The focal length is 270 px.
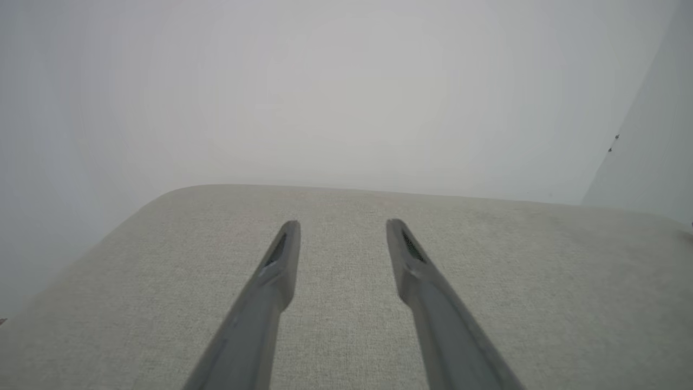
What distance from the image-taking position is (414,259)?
0.081 m

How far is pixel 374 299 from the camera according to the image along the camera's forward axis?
258 mm

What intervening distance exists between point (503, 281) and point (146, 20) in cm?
70.9

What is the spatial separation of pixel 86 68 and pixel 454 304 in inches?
29.97

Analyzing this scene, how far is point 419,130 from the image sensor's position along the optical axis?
0.619 m

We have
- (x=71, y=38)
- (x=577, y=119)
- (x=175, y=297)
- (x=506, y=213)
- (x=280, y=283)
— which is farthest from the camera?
(x=577, y=119)

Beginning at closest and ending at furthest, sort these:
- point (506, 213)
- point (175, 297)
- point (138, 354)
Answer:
1. point (138, 354)
2. point (175, 297)
3. point (506, 213)

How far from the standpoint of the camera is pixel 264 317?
72 millimetres

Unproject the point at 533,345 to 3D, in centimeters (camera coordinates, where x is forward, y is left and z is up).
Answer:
(22.0, -16.0, -13.7)

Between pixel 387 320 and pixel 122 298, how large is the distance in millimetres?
256

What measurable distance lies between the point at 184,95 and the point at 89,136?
256 mm

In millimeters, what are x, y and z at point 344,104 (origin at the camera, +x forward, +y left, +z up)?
(581, 4, 177)

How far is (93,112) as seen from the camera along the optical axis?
21.88 inches

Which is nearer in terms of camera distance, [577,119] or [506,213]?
[506,213]

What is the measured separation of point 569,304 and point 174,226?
474 millimetres

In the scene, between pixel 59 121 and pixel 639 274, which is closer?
pixel 639 274

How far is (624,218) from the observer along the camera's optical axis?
38.5 cm

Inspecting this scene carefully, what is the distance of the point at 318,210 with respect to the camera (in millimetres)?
398

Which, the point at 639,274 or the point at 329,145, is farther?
the point at 329,145

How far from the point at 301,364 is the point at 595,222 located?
1.429 feet

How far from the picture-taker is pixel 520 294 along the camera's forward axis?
26.1 centimetres

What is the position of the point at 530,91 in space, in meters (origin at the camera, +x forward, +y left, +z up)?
(0.596, -0.421, 0.213)

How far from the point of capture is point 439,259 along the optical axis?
0.303m
